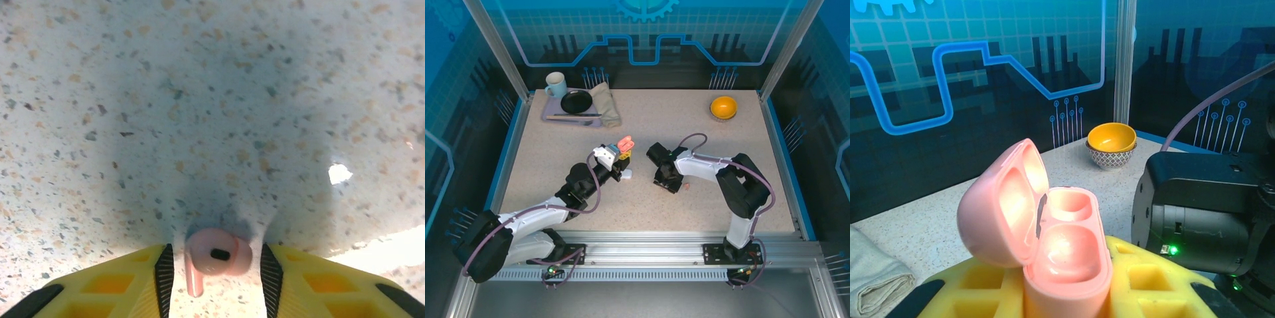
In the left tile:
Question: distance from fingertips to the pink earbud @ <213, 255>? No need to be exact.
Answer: 1 cm

